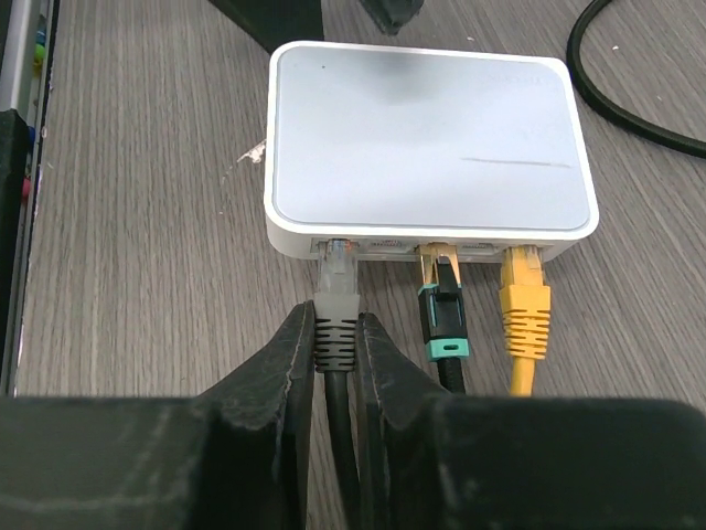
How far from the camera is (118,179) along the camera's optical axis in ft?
0.696

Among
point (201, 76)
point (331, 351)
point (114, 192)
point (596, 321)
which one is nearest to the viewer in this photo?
point (331, 351)

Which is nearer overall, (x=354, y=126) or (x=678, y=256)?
(x=354, y=126)

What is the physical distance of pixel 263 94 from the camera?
23.3 centimetres

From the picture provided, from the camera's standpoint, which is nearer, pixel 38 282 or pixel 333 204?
pixel 333 204

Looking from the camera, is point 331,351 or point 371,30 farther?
point 371,30

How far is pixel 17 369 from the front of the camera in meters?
0.176

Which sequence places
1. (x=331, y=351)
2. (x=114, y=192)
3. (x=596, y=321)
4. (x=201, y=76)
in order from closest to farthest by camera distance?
(x=331, y=351)
(x=596, y=321)
(x=114, y=192)
(x=201, y=76)

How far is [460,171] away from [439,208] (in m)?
0.015

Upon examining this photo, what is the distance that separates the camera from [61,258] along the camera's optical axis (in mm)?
195

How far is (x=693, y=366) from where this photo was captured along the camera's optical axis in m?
0.171

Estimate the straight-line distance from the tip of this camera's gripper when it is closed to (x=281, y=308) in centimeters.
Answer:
4.1

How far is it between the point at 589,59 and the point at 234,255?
0.200m

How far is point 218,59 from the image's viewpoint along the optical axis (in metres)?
0.245

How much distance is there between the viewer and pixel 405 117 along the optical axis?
0.495 feet

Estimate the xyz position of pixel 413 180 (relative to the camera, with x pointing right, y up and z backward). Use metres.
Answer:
(0.018, 0.025, -0.143)

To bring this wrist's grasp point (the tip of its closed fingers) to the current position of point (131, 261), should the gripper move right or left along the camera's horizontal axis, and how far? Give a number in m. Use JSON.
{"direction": "left", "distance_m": 0.085}

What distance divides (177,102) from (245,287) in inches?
4.27

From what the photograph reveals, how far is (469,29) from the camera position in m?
0.251

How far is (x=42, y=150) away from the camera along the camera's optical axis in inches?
8.71

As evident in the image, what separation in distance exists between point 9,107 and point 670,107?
320 millimetres

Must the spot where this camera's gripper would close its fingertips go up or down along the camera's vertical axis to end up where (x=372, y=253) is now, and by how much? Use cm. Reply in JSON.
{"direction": "up", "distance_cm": 2.1}

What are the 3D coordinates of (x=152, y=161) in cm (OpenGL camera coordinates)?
(-9.2, 4.7, -21.6)

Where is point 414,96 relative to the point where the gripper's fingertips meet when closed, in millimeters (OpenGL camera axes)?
(25, 72, -5)

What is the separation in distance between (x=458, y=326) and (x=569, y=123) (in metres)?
0.080

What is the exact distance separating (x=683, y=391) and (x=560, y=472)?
17.3 centimetres

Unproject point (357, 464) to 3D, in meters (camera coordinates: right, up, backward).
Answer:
(0.001, -0.050, -0.120)
